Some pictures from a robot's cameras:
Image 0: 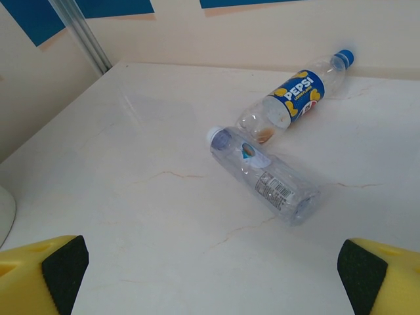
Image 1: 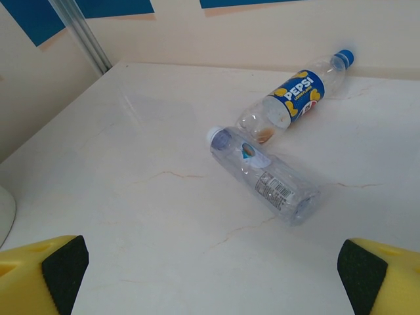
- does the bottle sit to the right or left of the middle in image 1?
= right
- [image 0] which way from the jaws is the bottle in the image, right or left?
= right
